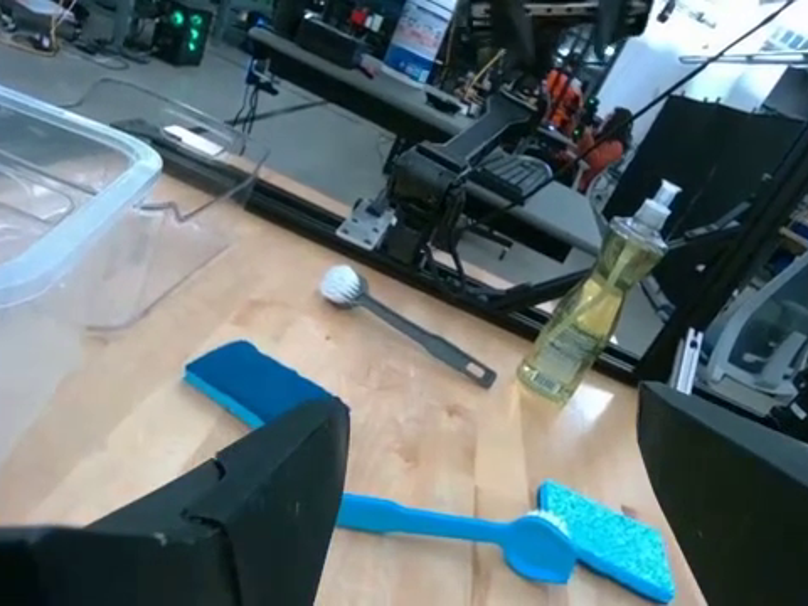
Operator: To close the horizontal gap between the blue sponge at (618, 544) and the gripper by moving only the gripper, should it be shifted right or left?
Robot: right
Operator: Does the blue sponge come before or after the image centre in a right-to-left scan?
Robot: before
